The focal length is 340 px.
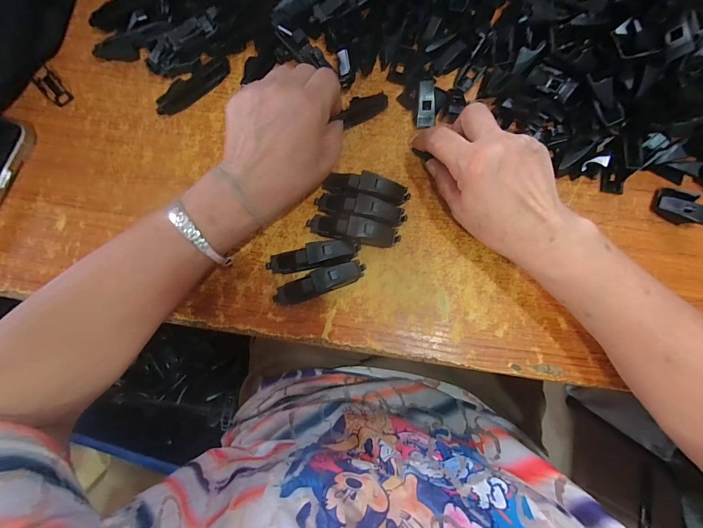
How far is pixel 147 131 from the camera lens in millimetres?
328

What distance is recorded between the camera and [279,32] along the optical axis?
0.317 metres

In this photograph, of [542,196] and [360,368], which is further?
[360,368]

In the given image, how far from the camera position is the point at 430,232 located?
311 mm

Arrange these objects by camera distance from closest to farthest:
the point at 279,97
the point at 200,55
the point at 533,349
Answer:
the point at 279,97 → the point at 533,349 → the point at 200,55

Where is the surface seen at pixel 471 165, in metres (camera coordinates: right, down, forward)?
(0.087, -0.072, 0.244)

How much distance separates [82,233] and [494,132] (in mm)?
365

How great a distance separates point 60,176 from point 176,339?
41.7 centimetres

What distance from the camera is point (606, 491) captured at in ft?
2.567

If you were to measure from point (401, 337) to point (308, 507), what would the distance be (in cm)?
14.1

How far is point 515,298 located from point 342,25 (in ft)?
1.000

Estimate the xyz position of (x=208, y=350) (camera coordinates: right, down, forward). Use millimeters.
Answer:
(-282, 169, 662)

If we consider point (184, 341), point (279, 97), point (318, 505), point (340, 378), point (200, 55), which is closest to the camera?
point (318, 505)

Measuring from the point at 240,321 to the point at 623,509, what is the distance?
97.6 centimetres

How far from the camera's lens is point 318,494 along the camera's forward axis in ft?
0.721

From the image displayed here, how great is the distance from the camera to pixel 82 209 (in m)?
0.313

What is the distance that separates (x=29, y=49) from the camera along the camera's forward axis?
32.8cm

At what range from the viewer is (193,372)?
0.648 meters

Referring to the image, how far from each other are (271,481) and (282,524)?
0.038m

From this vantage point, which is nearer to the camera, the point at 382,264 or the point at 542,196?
the point at 542,196

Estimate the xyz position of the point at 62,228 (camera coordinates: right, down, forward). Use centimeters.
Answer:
(-26.3, -3.2, 30.6)

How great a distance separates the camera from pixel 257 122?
0.245m

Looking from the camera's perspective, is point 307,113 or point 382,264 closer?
point 307,113
